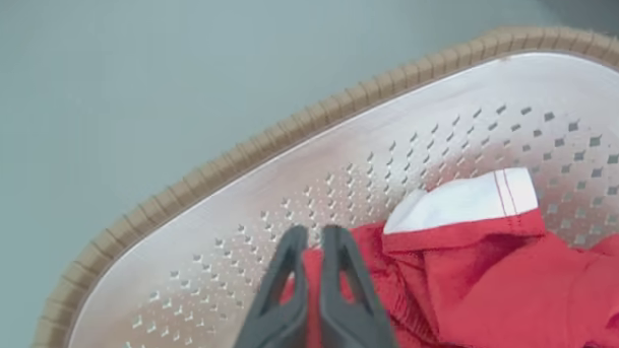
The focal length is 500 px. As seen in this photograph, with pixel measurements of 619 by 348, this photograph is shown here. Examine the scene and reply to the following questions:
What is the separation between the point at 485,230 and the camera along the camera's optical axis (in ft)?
0.869

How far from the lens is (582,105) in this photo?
25.1 cm

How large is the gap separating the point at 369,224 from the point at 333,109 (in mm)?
114

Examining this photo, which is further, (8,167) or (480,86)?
(8,167)

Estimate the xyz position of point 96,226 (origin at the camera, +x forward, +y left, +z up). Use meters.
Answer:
(0.338, 0.147, -0.036)

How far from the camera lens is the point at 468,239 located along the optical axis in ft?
0.885

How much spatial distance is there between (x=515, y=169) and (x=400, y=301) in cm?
9.7

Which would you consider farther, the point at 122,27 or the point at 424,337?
the point at 122,27

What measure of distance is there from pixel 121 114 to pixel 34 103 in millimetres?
67

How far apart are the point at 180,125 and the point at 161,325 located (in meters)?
0.173

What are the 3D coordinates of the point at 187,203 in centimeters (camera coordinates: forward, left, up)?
(19.9, 4.9, -1.2)

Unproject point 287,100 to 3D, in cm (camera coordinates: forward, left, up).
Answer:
(38.2, 1.6, 5.5)

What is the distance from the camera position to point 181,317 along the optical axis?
0.260 meters

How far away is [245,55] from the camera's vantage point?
1.297 feet

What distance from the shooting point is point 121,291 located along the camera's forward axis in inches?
7.86

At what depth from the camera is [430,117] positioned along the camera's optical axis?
25.2cm

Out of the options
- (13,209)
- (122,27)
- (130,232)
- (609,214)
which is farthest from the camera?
(122,27)

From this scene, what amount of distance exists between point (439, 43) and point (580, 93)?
17.4 centimetres

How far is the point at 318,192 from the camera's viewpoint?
258 millimetres

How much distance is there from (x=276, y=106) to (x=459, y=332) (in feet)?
0.716

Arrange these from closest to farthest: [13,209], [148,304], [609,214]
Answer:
[148,304]
[609,214]
[13,209]

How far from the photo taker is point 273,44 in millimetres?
401
